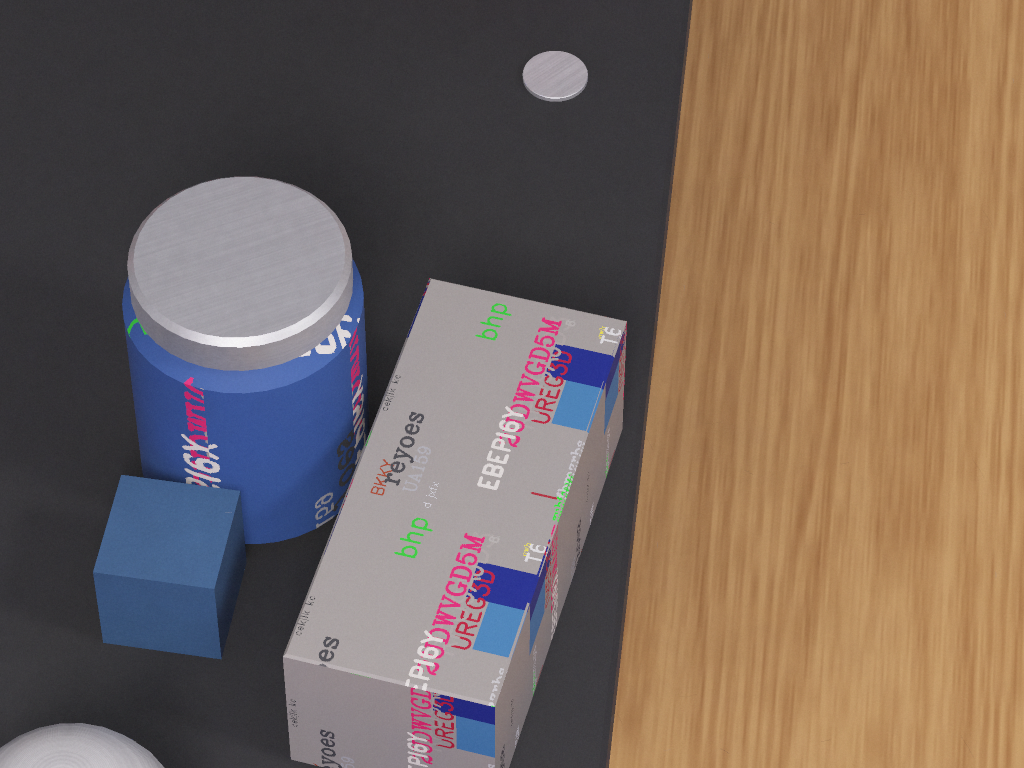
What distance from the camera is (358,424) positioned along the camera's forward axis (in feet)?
3.83

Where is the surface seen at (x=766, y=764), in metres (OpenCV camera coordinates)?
(0.134, 0.200, 1.984)

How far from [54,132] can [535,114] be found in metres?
0.17

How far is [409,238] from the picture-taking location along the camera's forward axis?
126.4cm

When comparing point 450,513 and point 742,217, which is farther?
point 742,217

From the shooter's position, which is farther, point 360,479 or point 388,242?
point 388,242

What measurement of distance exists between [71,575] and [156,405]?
71 millimetres

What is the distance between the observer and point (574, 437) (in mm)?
1141

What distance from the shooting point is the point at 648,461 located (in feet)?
6.92

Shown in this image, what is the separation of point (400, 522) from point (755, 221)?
1120 mm

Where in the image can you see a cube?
(170, 566)

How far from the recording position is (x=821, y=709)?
2005mm

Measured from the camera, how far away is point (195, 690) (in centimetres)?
115.1

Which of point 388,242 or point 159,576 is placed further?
point 388,242

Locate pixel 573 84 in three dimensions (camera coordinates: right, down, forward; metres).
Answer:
(0.021, -0.103, 1.305)

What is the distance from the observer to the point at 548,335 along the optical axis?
1.17 meters

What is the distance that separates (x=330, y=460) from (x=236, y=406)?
0.161 ft

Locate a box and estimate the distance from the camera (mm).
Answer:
(457,536), 1118 mm

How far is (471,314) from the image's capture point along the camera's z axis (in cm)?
117.1
